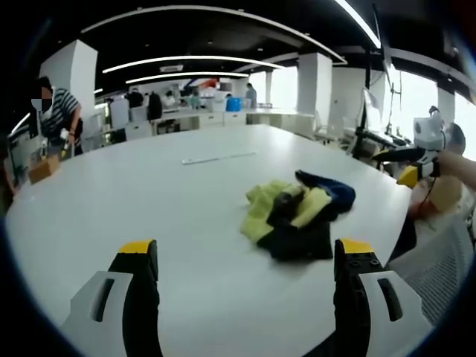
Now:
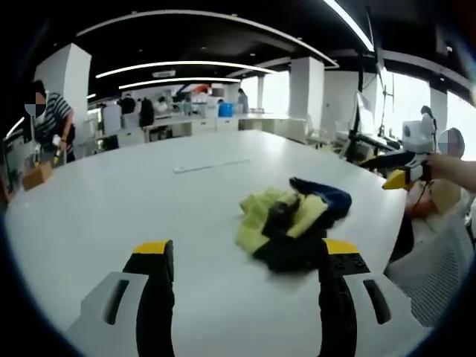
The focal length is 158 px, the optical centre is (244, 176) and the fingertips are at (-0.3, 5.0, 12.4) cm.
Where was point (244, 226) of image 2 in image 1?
[250, 216]
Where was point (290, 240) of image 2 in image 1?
[294, 230]
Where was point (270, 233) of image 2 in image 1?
[274, 222]
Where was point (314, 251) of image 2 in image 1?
[317, 243]
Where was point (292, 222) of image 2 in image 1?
[296, 212]
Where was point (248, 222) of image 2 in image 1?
[253, 213]
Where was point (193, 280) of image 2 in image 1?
[195, 271]
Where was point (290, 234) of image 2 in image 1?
[294, 224]
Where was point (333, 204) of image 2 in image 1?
[337, 198]
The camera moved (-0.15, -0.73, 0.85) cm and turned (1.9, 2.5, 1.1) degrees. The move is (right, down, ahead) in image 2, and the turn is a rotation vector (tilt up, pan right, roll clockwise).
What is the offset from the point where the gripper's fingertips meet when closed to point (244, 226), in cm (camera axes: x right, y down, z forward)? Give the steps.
Same point in image 1: (250, 216)
Lens distortion: small
With the camera's turn undone = (250, 216) rotated by (-1.9, -2.5, -1.1) degrees = (244, 222)
Parallax in y = 222 - 226 = -4 px, too small to triangulate
Depth by eye ~ 28.2 cm
Right of the camera ~ -0.1 cm
Down from the camera ~ 9.3 cm
From the fingertips = (right, down, depth) - fingertips = (-0.1, 9.3, 28.2) - (-0.3, 5.0, 12.4) = (0.2, 4.3, 15.8) cm
Is that point where the fingertips would close? no
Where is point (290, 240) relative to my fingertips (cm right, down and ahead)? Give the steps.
Same point in image 1: (294, 230)
Lens distortion: small
With the camera's turn undone = (294, 230) rotated by (-1.9, -2.5, -1.1) degrees = (288, 234)
Parallax in y = 234 - 240 = -6 px, too small to triangulate
Depth by eye ~ 23.8 cm
Right of the camera ~ 7.5 cm
Down from the camera ~ 10.6 cm
From the fingertips = (right, down, depth) - fingertips = (7.5, 10.6, 23.8) - (-0.3, 5.0, 12.4) = (7.8, 5.6, 11.4) cm
Is that point where the fingertips would close? no
